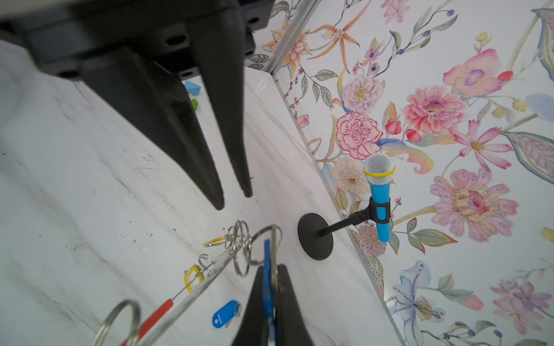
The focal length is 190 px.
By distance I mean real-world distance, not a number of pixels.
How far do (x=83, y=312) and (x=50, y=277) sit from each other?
2.42 inches

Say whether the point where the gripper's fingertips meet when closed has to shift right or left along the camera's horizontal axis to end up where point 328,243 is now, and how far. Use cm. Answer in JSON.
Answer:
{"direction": "right", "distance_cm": 16.0}

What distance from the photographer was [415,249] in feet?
1.731

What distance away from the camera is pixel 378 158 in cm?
35.7

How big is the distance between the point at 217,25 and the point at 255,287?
0.094m

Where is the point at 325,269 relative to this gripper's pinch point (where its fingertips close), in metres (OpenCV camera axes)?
(0.144, 0.204, 0.402)

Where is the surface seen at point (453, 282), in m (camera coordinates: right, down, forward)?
(0.449, 0.273, 0.473)

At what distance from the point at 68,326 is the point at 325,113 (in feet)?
2.421

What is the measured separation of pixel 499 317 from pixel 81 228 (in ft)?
2.686

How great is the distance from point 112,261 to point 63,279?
0.052 meters

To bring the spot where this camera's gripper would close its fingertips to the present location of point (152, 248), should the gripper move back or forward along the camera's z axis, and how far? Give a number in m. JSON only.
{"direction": "forward", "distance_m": 0.233}

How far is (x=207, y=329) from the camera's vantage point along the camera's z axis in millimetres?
315

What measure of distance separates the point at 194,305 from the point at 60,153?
324 millimetres

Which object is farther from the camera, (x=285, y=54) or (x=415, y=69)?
(x=285, y=54)

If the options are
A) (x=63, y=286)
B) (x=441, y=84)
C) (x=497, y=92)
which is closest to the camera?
(x=63, y=286)

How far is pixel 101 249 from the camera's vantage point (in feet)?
0.963

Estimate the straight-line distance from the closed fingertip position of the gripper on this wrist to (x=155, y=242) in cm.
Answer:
31.8

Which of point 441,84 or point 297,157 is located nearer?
point 441,84

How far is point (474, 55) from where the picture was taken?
0.414 metres

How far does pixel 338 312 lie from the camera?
1.505 feet

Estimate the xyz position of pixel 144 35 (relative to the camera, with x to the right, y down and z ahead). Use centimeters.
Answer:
(-4.4, -4.2, 6.8)

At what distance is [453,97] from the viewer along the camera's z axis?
0.444 metres

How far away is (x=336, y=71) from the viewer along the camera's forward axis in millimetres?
654

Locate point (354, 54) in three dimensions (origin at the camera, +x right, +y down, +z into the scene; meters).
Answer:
(0.264, -0.319, 0.605)

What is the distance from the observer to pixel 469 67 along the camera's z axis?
421 mm

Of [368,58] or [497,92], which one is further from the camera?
[368,58]

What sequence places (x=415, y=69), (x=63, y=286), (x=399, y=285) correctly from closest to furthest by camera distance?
(x=63, y=286) < (x=415, y=69) < (x=399, y=285)
